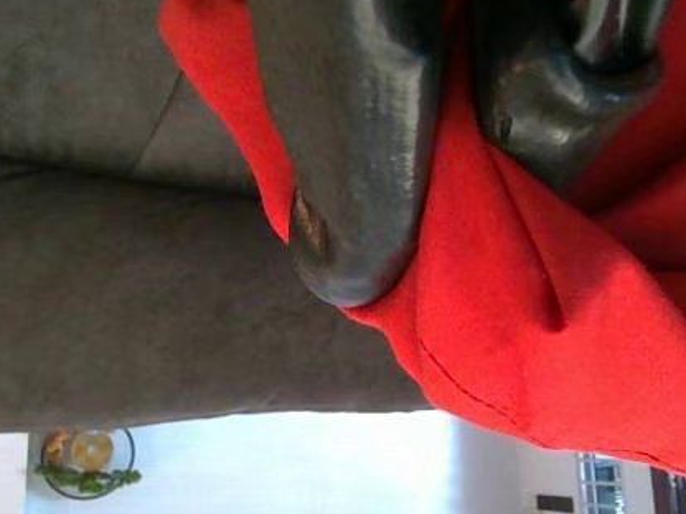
Depth to the spot at (116, 150), please. [cm]
Answer:
55.9 centimeters.
whether the spot at (615, 285) is farther from the viewer than the spot at (216, 280)
Answer yes or no.
Answer:
No.
Please compare the spot at (192, 266) and the spot at (324, 239) and say which is nearer to the camera.
Answer:
The spot at (324, 239).
